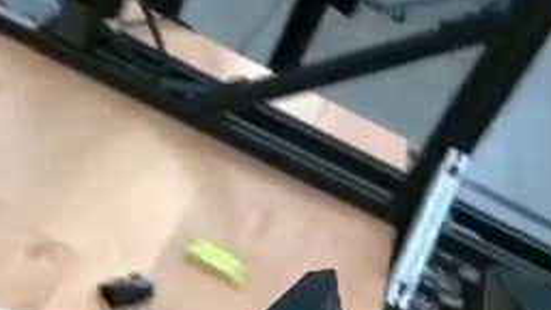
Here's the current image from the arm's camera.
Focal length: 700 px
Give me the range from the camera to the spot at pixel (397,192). roughly 68.3 centimeters
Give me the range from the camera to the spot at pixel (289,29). roughly 160.9 centimeters
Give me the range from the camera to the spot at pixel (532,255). roughly 70.9 centimeters
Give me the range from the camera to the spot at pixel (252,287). roughly 54.9 centimeters
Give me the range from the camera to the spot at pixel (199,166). roughly 64.2 centimeters
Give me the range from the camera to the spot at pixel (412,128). roughly 283.0 centimeters
